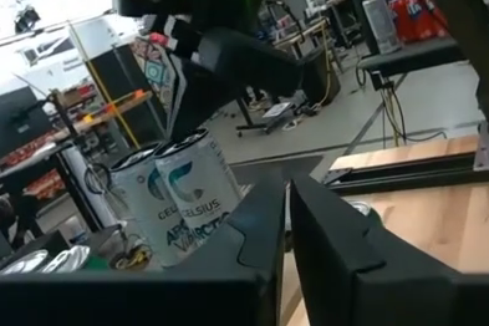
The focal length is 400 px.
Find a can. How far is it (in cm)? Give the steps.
Pixel: (192, 166)
Edges: (174, 199), (231, 170)
Span in pixels = sqrt((231 - 174)**2 + (199 - 170)**2) = 64 px
Physical span ~ 5.2 cm
Depth = focal length * physical span / span in pixels = 400 * 5.2 / 64 = 32.5 cm
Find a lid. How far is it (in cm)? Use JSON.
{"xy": [29, 263], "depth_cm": 32.6}
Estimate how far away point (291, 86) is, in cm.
26.1
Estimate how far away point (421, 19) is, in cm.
102.6
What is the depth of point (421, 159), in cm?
75.3
